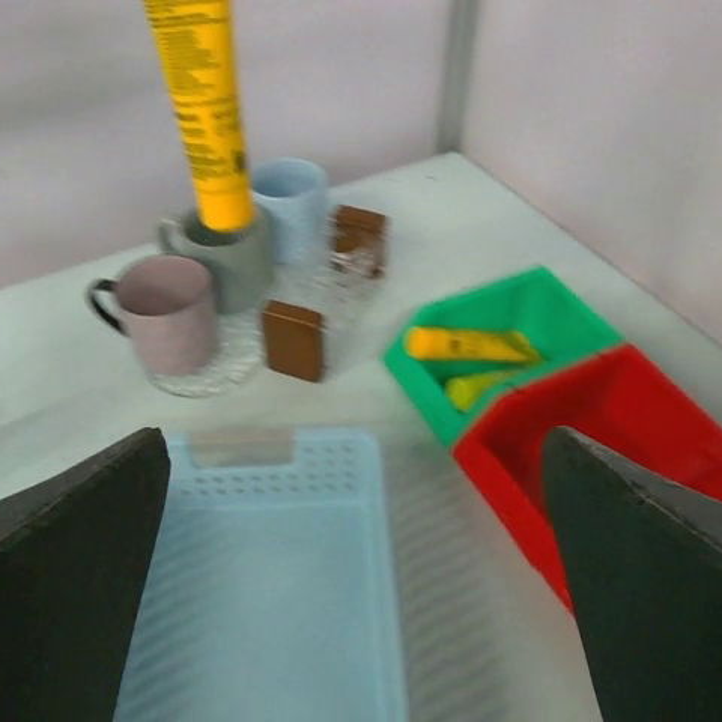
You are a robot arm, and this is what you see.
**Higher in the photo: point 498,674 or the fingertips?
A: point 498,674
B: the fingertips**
B

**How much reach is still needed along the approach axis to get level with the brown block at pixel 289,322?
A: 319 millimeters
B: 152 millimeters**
A

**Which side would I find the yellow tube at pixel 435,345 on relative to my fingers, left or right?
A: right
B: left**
A

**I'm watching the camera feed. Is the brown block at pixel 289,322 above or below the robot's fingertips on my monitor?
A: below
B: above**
B

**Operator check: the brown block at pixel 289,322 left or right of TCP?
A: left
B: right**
A

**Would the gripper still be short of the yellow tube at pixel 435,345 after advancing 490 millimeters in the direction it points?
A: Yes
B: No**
B

